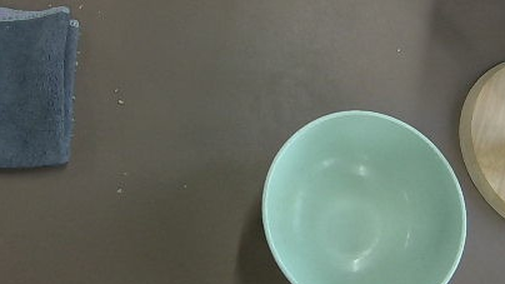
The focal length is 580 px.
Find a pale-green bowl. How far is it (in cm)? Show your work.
Location: (364, 207)
Opposite edges: (263, 215), (465, 215)
Apparent span = 465 - 263 = 202 px
True span: about 13.3 cm
Depth = focal length * true span / apparent span = 580 * 13.3 / 202 = 38.2 cm
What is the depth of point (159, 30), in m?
0.461
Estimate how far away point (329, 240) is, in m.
0.407
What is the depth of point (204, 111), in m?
0.442
